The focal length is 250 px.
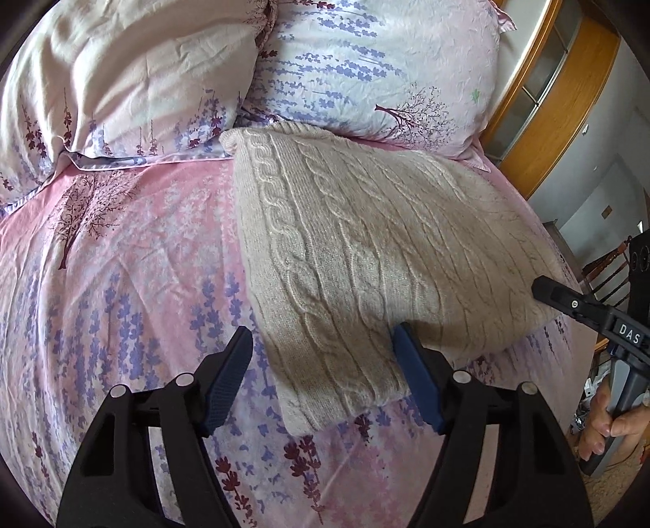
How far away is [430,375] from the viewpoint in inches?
2.92

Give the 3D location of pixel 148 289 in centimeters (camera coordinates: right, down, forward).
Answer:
(-11.1, 1.5, 13.2)

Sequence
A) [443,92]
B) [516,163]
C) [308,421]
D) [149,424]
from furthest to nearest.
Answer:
[516,163], [443,92], [308,421], [149,424]

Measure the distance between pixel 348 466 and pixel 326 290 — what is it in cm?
9.7

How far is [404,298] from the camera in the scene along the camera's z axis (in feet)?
0.371

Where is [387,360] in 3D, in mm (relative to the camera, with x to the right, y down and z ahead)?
(28, 42, 102)

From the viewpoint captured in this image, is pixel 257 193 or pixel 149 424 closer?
pixel 149 424

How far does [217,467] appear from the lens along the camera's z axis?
3.43 inches

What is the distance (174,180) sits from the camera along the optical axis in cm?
18.7

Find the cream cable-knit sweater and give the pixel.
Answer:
(366,252)

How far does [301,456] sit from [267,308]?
8.2cm

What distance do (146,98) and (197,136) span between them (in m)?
0.066

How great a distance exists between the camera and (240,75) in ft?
0.571

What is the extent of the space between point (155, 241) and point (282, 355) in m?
0.129

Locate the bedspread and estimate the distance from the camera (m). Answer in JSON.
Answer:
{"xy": [122, 284], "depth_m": 0.126}

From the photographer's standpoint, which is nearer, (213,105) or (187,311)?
(187,311)

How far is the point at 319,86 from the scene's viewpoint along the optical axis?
0.218 metres

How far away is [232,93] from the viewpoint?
0.181 m

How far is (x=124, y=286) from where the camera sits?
0.414ft
